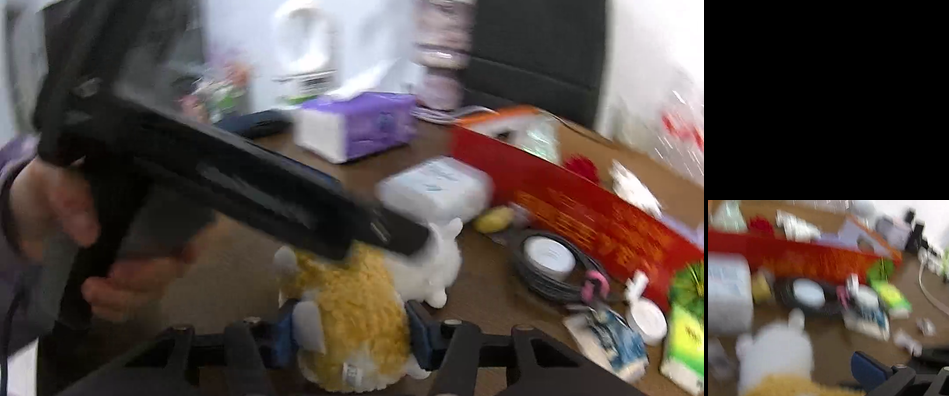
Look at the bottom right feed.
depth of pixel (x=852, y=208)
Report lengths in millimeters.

634 mm

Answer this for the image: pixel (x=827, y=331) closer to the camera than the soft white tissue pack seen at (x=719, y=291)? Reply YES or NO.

NO

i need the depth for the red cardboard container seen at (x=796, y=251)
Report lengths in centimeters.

29.1 cm

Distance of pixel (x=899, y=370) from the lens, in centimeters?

9.5 cm

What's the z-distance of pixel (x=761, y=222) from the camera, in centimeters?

40.5 cm

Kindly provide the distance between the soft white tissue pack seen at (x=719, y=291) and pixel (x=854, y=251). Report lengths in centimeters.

20.2 cm

